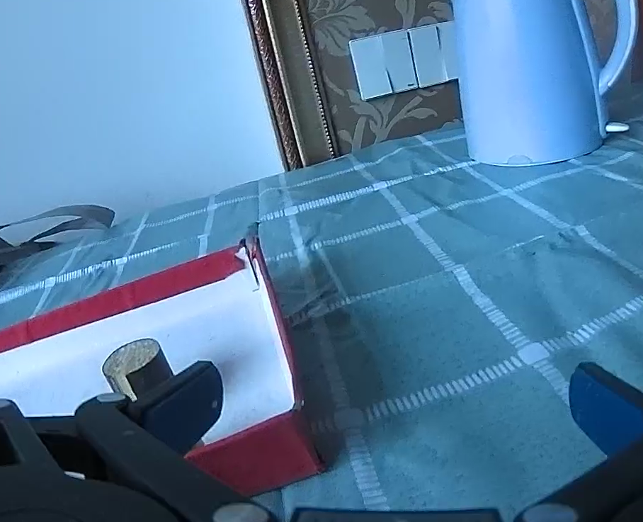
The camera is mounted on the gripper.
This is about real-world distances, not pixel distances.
distance between point (641, 483) and point (412, 477): 142 millimetres
Euclidean distance point (423, 108) to point (198, 229): 400 millimetres
proximity winner point (412, 477) vs point (130, 183): point (412, 477)
distance between point (416, 24) and point (130, 183): 497 millimetres
